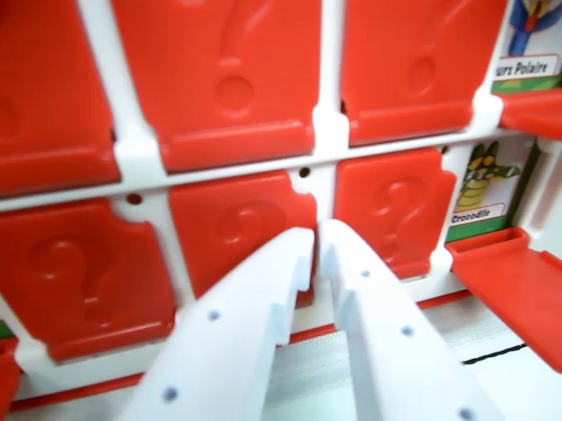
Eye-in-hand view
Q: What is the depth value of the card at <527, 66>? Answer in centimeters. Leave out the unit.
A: 6.6
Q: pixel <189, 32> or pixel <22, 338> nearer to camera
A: pixel <189, 32>
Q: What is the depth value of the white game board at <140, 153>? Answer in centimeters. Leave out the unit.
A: 4.8
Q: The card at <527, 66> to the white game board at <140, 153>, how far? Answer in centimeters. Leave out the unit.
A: 8.1
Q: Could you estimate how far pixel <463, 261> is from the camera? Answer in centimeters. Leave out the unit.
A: 8.1
